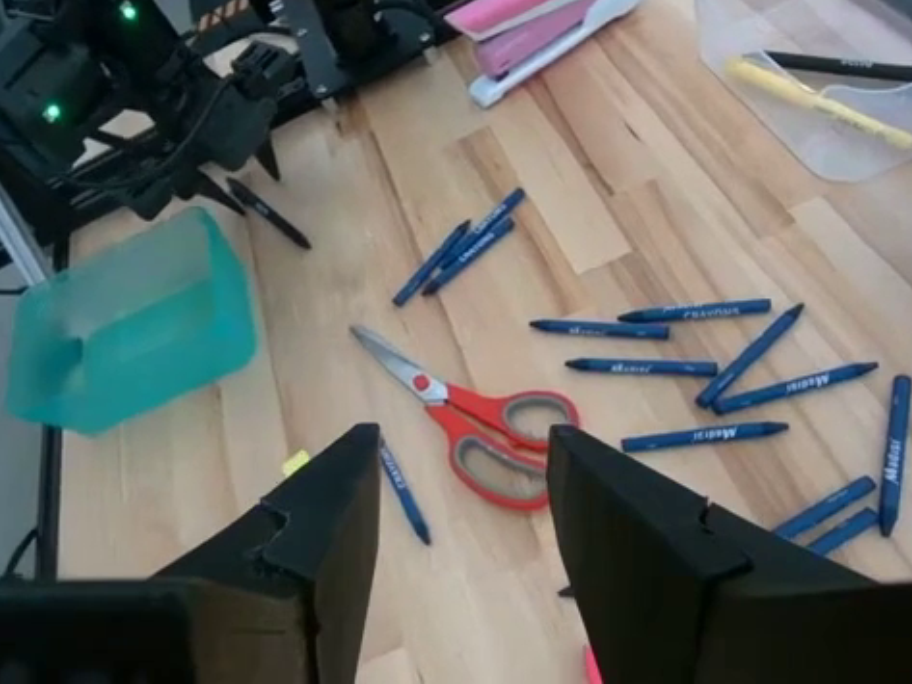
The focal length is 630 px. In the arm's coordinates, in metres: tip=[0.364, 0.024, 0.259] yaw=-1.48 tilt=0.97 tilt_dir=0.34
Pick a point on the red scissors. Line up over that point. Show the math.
Red scissors: pixel (448, 401)
Where the gripper would land: (604, 638)
Offset right in the picture ≈ -0.076 m
Offset up in the picture ≈ 0.145 m
Picture right, in the arm's axes = (cos(yaw), sin(yaw)) = (cos(-1.48), sin(-1.48)) = (0.091, -0.996)
Picture up, in the arm's axes = (-sin(yaw), cos(yaw)) = (0.996, 0.091)
Move = offset right · picture right + offset up · picture up = -0.076 · (0.091, -0.996) + 0.145 · (0.996, 0.091) = (0.138, 0.089) m
Goal = tip + move = (0.364, 0.024) + (0.138, 0.089) = (0.502, 0.113) m
Distance to move = √(0.138² + 0.089²) = 0.164 m
Already lined up (within 0.02 m)? 0.164 ≥ 0.02, so no
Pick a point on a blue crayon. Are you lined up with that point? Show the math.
Blue crayon: pixel (783, 324)
Where the gripper would land: (604, 638)
Offset right in the picture ≈ 0.129 m
Offset up in the picture ≈ 0.162 m
Picture right, in the arm's axes = (cos(yaw), sin(yaw)) = (cos(-1.48), sin(-1.48)) = (0.091, -0.996)
Picture up, in the arm's axes = (-sin(yaw), cos(yaw)) = (0.996, 0.091)
Move = offset right · picture right + offset up · picture up = 0.129 · (0.091, -0.996) + 0.162 · (0.996, 0.091) = (0.173, -0.114) m
Goal = tip + move = (0.364, 0.024) + (0.173, -0.114) = (0.537, -0.090) m
Distance to move = √(0.173² + (-0.114)²) = 0.207 m
Lined up (within 0.02 m)? 0.207 ≥ 0.02, so no
